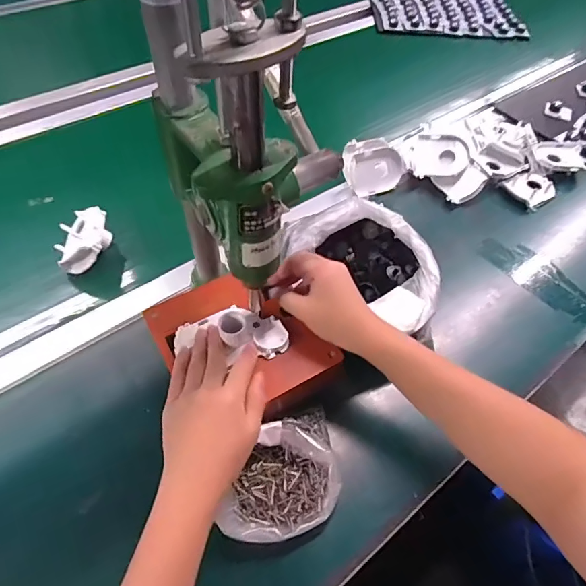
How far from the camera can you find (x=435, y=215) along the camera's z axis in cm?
64.8

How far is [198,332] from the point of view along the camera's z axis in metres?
0.42

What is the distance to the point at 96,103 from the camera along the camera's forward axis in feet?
2.50

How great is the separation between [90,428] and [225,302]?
18.4 cm

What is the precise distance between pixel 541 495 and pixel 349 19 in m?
1.08

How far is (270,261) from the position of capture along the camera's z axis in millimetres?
338

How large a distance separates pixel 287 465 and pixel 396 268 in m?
0.25

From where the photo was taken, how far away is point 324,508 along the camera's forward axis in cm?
38.8

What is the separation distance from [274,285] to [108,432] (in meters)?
0.23

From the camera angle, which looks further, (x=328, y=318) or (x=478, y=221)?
(x=478, y=221)

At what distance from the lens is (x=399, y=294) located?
0.47m

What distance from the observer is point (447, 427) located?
384mm

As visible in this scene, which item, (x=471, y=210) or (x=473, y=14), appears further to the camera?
(x=473, y=14)

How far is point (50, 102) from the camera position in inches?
29.76

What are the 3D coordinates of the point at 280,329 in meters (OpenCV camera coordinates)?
(-0.012, 0.036, 0.429)

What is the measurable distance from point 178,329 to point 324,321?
0.475ft

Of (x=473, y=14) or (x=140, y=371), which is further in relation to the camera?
(x=473, y=14)

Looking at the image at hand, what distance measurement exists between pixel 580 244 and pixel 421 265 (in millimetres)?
279

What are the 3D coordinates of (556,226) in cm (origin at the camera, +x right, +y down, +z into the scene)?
(38.6, -9.7, 63.4)

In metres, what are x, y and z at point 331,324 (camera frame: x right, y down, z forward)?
(0.035, 0.029, 0.397)

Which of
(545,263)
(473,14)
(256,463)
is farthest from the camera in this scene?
(473,14)

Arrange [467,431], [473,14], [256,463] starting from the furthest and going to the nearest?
[473,14] > [256,463] > [467,431]

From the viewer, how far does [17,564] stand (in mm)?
368
